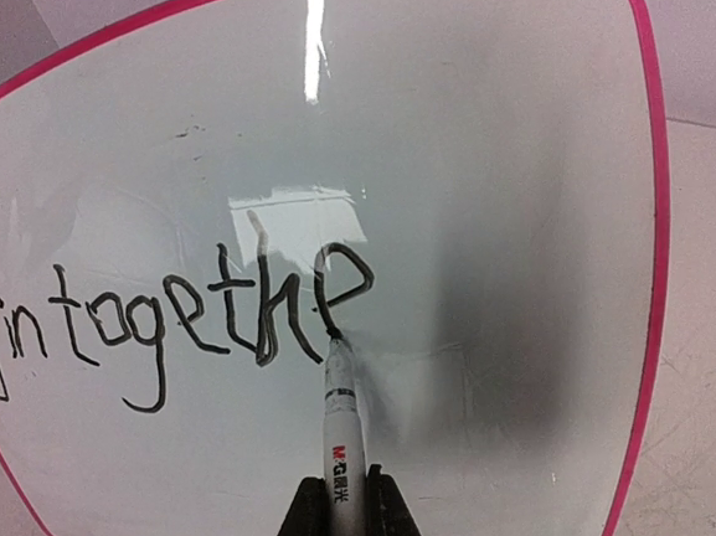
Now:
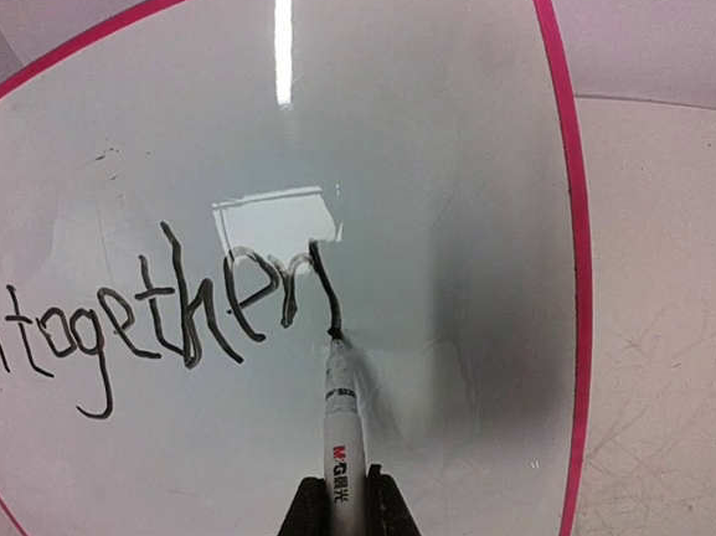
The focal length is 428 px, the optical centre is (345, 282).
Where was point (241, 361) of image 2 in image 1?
[320, 361]
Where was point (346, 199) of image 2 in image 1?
[452, 203]
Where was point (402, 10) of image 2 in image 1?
[520, 21]
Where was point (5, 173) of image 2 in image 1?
[64, 143]
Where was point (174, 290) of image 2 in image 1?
[254, 283]
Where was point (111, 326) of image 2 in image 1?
[175, 317]
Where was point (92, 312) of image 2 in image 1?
[154, 300]
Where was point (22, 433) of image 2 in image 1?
[54, 421]
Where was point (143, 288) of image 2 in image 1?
[218, 279]
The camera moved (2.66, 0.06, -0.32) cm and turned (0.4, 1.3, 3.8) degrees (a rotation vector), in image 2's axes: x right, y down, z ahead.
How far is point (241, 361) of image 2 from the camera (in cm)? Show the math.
In image 1: (320, 361)
Lens distortion: small
Corrected for the turn = (320, 361) rotated by (-0.4, -1.3, -3.8) degrees = (316, 366)
Shift in x = 316 − 241 = 75 px
Pixels from centre = 316 − 345 = -29 px
Depth = (focal length × move right − pixels from centre × move ahead) / shift = (428 × 2.66 − (-29) × (-0.32)) / 75 = (1138.48 − 9.28) / 75 = 1129.2 / 75 = 15.1 cm
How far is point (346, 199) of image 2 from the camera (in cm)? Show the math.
In image 1: (452, 203)
Lens distortion: small
Corrected for the turn = (452, 203) rotated by (-0.4, -1.3, -3.8) degrees = (436, 200)
Shift in x = 436 − 346 = 90 px
Pixels from centre = 436 − 345 = 91 px
Depth = (focal length × move right − pixels from centre × move ahead) / shift = (428 × 2.66 − 91 × (-0.32)) / 90 = (1138.48 − (-29.12)) / 90 = 1167.6 / 90 = 13.0 cm
